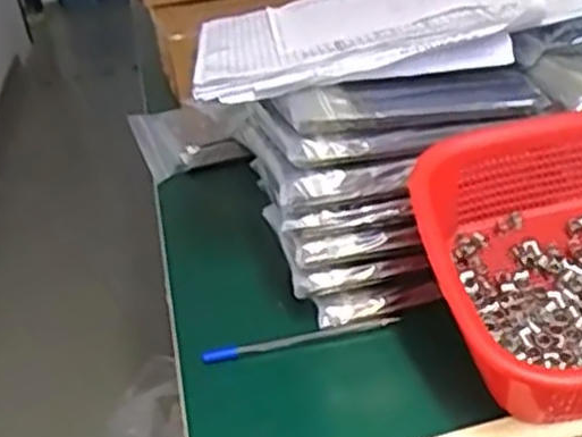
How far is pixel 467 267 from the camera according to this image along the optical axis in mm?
554

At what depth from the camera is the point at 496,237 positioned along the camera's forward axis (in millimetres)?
569

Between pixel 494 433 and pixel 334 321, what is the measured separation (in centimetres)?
17.0

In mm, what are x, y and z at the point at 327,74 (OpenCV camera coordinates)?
(26, -99, 588)

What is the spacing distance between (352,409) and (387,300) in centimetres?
9.0

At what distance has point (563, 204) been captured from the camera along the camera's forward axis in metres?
0.60

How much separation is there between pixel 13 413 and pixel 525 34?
1.69 m

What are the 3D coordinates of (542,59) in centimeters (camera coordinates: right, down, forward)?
(19.1, -12.0, 63.5)

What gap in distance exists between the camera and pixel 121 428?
5.442 feet

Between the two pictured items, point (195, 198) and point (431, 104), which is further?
point (195, 198)

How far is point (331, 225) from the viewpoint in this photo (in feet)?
1.95

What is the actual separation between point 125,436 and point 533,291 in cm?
126.5

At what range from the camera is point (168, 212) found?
0.91 m

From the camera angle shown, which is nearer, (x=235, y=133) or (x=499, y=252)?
(x=499, y=252)

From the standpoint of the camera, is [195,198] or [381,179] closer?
[381,179]

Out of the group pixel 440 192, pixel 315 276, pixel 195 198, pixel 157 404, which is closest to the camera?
pixel 440 192

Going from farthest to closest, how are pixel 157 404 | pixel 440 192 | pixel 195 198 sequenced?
pixel 157 404 > pixel 195 198 > pixel 440 192

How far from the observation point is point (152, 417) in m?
1.65

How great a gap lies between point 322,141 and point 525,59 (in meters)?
0.17

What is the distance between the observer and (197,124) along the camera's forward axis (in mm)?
1056

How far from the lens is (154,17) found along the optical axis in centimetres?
139.8

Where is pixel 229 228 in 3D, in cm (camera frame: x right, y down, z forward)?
(-6.2, 1.1, 86.6)

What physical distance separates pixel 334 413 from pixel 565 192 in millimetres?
237
